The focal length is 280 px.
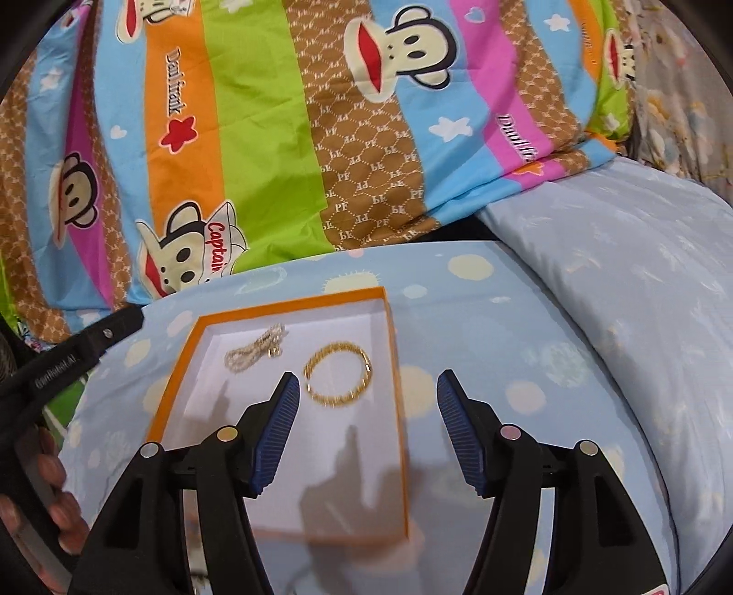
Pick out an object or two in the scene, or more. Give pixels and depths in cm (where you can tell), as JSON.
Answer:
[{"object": "pale blue pillow", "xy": [641, 275]}, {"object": "orange box", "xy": [173, 379], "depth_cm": 21.9}, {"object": "pearl chain", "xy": [254, 350]}, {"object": "gold bangle", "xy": [338, 372]}, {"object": "light blue cushion", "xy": [504, 329], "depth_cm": 23.4}, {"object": "striped monkey-print quilt", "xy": [275, 137], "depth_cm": 34.5}]

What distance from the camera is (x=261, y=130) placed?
1.129 feet

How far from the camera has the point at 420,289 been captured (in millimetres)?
293

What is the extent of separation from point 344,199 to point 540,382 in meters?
0.33

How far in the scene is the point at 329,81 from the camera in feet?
1.06

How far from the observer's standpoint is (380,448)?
17.9 centimetres

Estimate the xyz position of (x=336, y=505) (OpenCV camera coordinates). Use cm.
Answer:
(-2.1, 12.9, 15.3)

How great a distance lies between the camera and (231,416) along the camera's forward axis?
21.5 cm

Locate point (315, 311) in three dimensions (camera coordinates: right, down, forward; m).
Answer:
(-0.052, 0.003, 0.274)

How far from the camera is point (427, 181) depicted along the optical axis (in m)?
0.35

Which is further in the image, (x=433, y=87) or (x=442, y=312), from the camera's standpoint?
(x=433, y=87)

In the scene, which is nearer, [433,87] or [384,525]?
[384,525]

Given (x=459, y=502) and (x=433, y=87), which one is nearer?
(x=459, y=502)

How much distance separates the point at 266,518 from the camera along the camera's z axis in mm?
147

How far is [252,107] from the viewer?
0.34 meters

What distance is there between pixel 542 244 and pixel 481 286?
0.277ft

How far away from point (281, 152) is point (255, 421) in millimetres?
385

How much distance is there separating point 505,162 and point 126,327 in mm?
488
